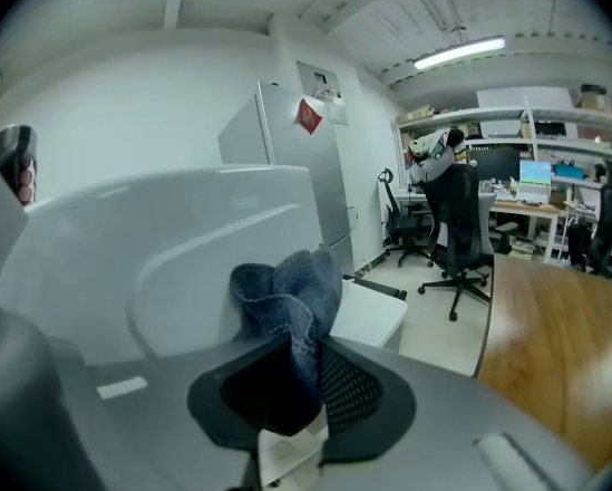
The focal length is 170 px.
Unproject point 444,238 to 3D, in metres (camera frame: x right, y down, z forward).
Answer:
(0.943, -0.058, 0.957)

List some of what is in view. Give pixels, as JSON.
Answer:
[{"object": "blue cloth", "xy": [284, 291]}]

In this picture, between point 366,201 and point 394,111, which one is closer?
point 366,201

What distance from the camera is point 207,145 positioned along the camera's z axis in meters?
0.99

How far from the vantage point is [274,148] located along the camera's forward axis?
0.64 m

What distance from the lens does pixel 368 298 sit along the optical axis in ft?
1.07

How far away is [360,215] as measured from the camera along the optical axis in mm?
1651

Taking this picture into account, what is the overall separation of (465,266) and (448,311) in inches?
16.56

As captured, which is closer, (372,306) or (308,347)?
(308,347)

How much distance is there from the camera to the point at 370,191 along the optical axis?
1.73 meters

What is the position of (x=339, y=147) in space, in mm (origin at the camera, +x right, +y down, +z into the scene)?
(293, -870, 1372)

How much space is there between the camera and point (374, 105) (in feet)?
6.30

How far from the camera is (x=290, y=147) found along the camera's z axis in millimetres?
697

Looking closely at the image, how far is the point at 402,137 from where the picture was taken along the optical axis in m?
2.25

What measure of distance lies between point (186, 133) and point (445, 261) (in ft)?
6.50

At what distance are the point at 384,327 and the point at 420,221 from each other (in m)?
1.75

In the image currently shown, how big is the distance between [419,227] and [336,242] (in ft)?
3.90

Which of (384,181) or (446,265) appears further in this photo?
(384,181)
